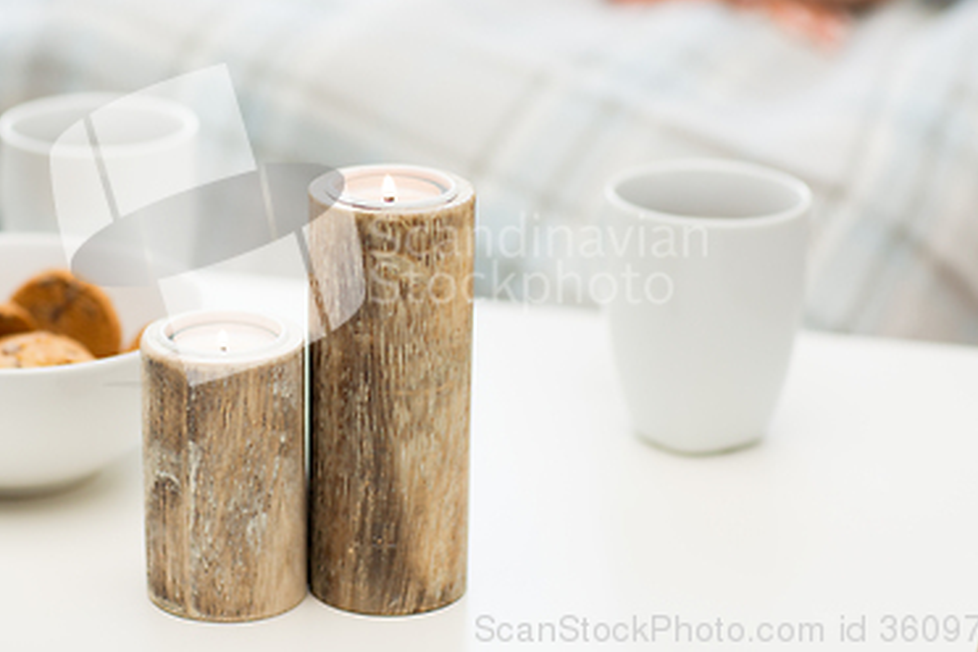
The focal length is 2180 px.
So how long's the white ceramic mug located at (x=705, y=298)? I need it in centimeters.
roughly 12.1 cm
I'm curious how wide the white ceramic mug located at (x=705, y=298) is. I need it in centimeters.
roughly 7.8 cm
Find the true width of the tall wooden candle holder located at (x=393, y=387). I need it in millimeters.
roughly 54 mm
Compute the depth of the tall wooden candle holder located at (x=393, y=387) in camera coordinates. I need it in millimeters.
roughly 771 mm
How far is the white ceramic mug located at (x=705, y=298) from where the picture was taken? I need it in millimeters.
roughly 891 mm
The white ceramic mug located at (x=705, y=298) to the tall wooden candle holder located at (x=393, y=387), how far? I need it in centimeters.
roughly 17.9 cm
